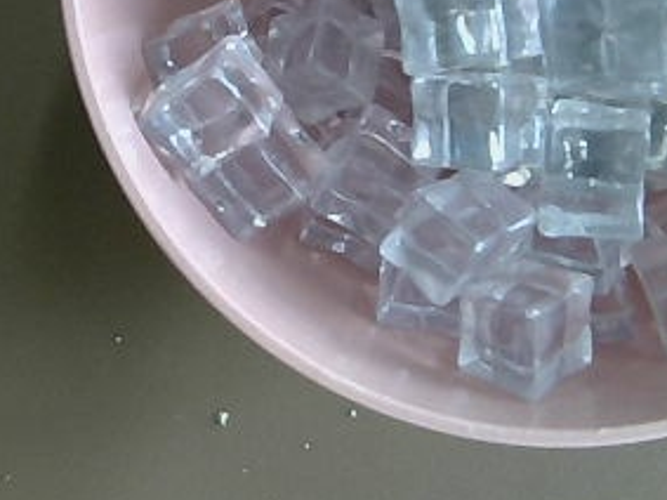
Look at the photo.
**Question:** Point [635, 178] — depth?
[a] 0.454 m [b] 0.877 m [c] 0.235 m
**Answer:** [c] 0.235 m

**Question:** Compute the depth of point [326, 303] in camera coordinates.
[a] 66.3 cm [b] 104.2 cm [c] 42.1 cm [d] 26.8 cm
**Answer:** [d] 26.8 cm

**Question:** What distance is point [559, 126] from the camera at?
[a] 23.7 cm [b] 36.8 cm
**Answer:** [a] 23.7 cm

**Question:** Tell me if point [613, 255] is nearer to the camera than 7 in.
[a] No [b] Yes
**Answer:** [a] No

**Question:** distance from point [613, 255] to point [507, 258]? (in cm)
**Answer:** 2.6 cm

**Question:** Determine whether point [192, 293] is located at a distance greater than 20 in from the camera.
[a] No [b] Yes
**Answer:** [a] No

